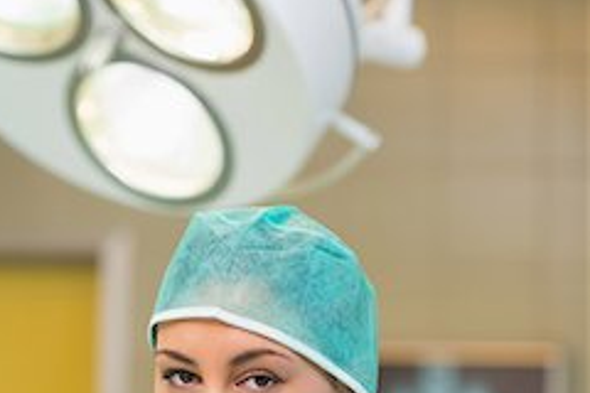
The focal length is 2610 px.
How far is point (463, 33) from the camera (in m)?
4.789
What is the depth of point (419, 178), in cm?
477.1
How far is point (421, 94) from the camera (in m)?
4.794
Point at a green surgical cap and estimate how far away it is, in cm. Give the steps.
Location: (276, 288)
Endpoints: (180, 241), (377, 335)
Size in the image = sqrt((377 - 180)^2 + (335 - 241)^2) = 218 px
True size: about 20.7 cm
Depth = focal length * true size / size in the image = 2610 * 20.7 / 218 = 247.8 cm
